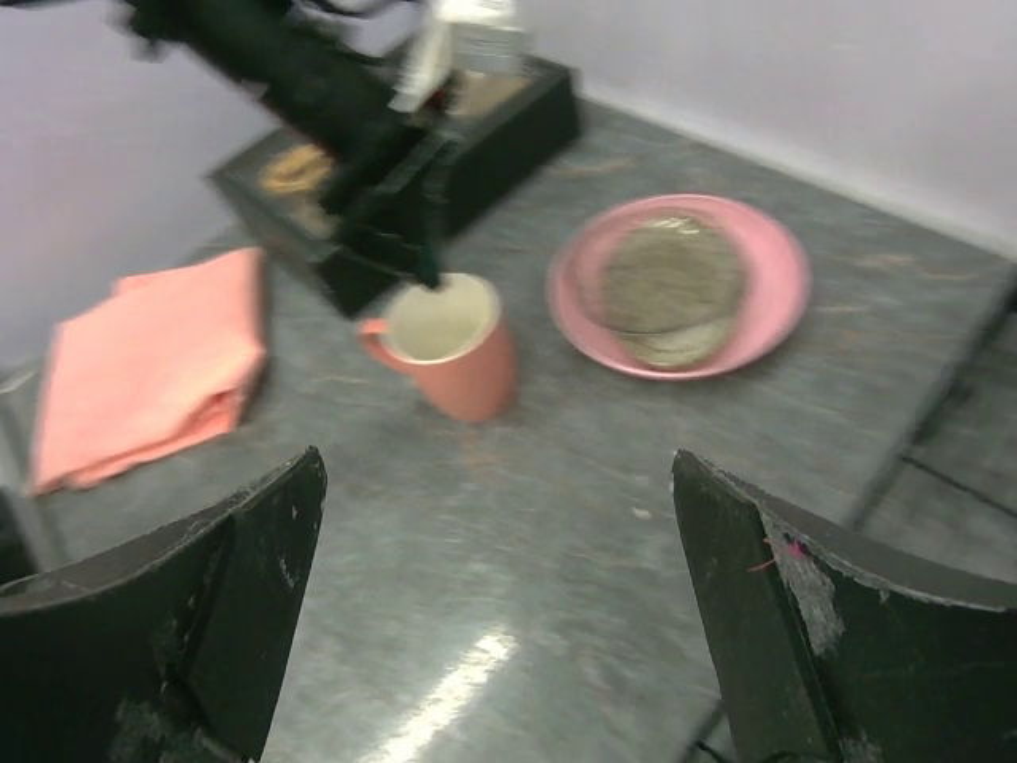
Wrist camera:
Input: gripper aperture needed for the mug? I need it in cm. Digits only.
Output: 11
